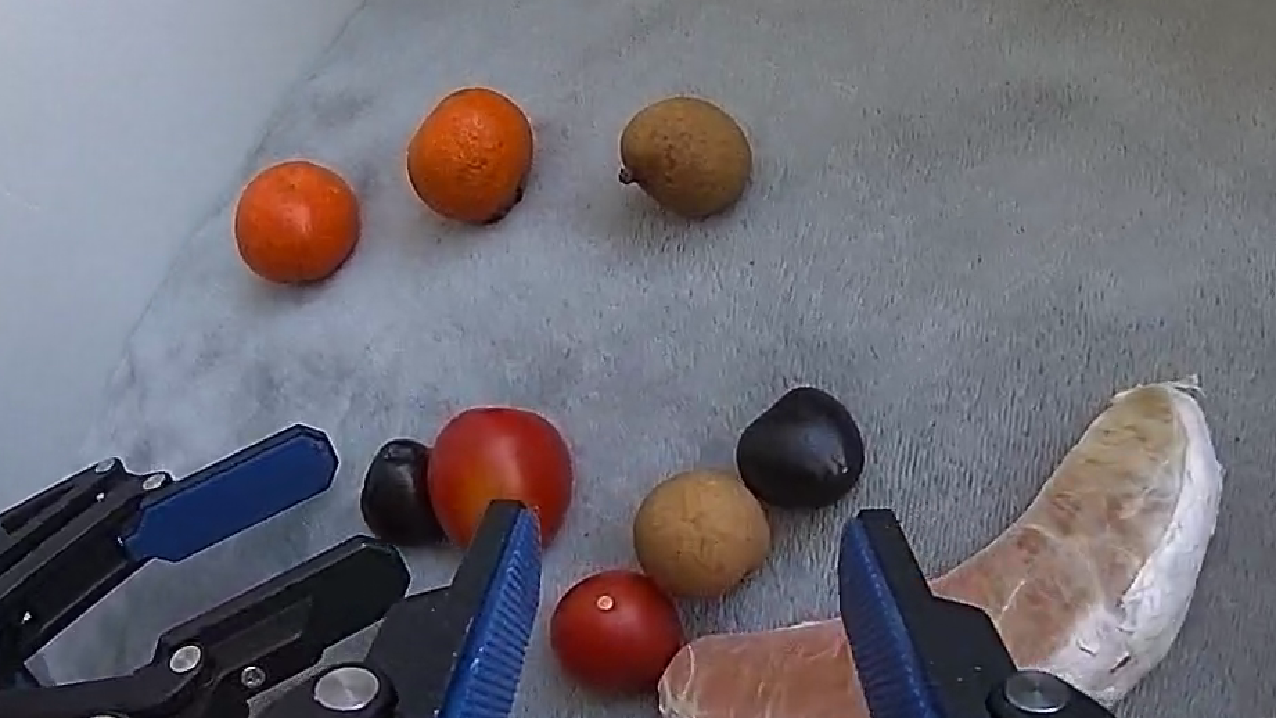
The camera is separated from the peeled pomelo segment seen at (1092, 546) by 0.119m.
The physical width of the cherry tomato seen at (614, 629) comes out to 0.024m.
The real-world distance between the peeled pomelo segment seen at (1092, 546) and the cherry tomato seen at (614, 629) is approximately 0.085m.
